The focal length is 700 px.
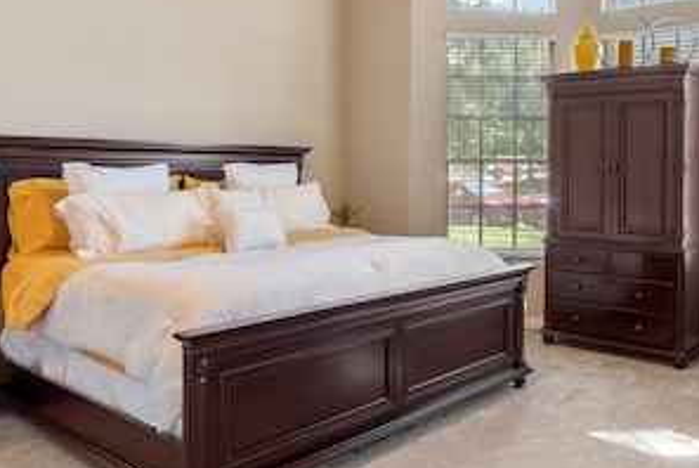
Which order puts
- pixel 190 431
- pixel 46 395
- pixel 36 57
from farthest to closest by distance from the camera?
pixel 36 57, pixel 46 395, pixel 190 431

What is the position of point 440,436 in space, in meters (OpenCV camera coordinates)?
(0.46, 0.97, 3.48)

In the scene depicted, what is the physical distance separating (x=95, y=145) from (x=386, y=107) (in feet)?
7.31

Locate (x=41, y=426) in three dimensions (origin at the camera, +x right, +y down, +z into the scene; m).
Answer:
(-1.39, 0.88, 3.73)

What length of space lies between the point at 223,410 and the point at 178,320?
366 millimetres

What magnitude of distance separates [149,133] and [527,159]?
2791 mm

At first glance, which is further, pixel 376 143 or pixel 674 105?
pixel 376 143

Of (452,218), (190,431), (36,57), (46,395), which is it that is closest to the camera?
(190,431)

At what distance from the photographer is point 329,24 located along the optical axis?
232 inches

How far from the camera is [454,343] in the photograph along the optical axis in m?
3.74

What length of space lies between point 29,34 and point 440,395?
10.4 ft

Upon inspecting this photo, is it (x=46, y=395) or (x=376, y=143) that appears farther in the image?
(x=376, y=143)

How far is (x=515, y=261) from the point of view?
18.1 feet

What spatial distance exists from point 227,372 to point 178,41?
119 inches

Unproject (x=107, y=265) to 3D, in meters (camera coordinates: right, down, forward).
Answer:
(-1.05, 0.13, 3.46)

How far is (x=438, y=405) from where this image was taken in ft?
11.9

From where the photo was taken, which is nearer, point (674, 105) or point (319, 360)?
point (319, 360)

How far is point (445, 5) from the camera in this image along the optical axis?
18.1 ft

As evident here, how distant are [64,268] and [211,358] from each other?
4.01ft

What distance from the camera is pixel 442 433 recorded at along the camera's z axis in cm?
350

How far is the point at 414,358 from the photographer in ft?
11.6

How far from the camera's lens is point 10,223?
428cm

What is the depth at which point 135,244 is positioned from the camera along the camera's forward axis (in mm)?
3976
